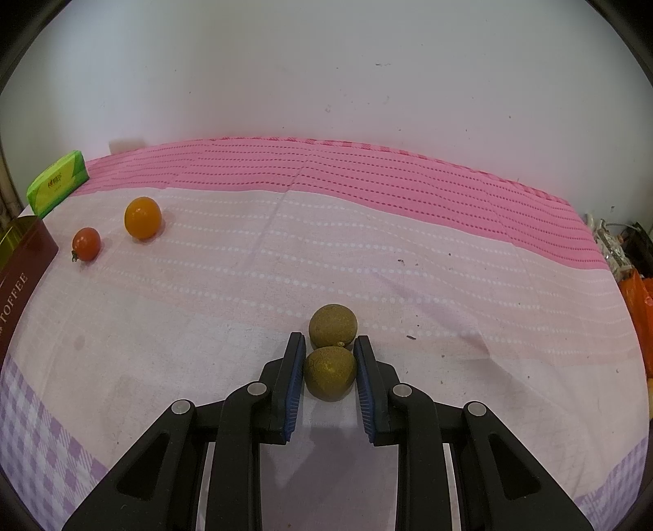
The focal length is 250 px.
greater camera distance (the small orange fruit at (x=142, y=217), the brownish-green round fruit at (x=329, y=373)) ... The small orange fruit.
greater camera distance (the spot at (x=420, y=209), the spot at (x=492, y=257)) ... The spot at (x=420, y=209).
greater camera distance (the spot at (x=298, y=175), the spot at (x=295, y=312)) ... The spot at (x=298, y=175).
